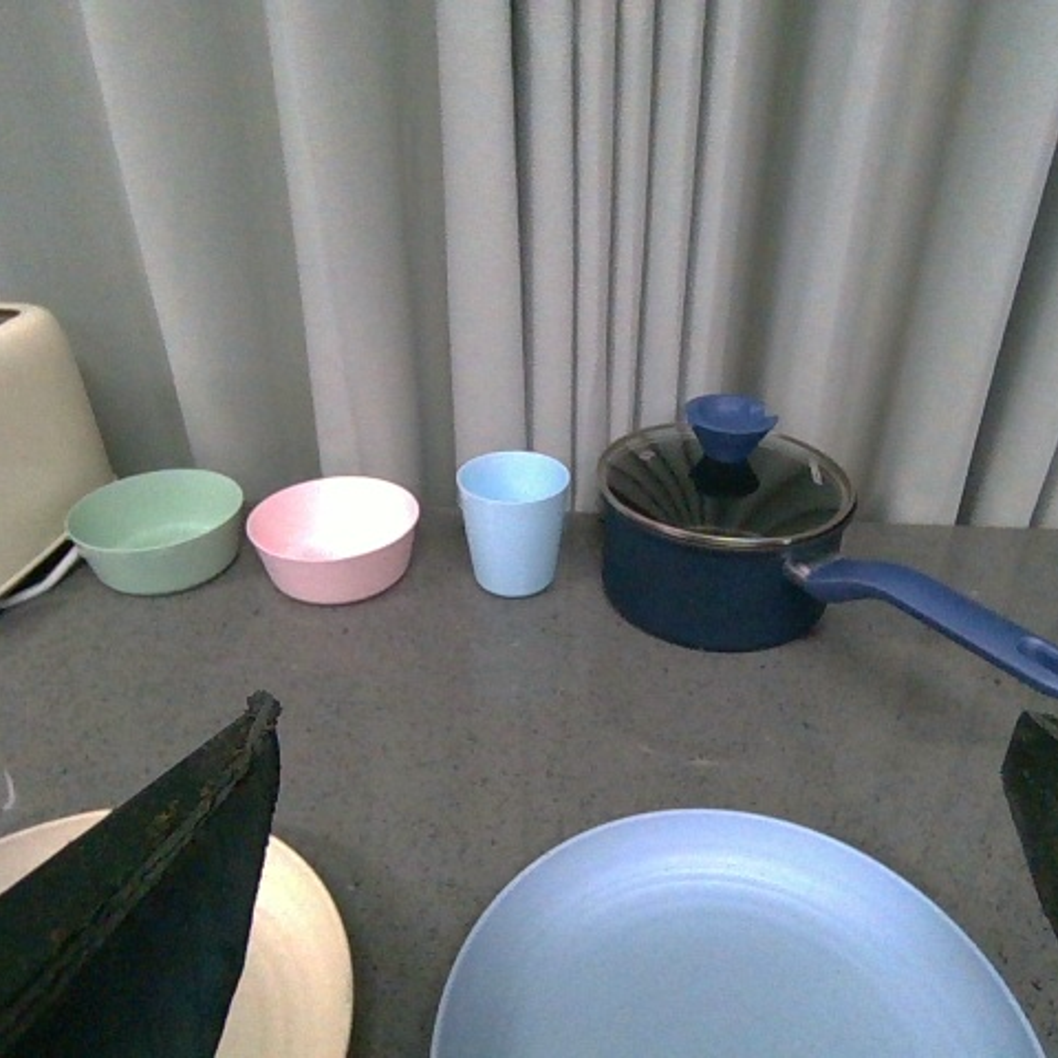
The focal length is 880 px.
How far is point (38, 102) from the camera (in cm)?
58.5
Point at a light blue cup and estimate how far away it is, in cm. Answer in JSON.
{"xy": [505, 552], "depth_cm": 57.6}
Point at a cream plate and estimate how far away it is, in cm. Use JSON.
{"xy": [289, 1008], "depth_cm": 33.1}
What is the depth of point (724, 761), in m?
0.471
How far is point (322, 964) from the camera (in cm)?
33.5
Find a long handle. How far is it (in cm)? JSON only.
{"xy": [1039, 662], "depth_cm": 40.9}
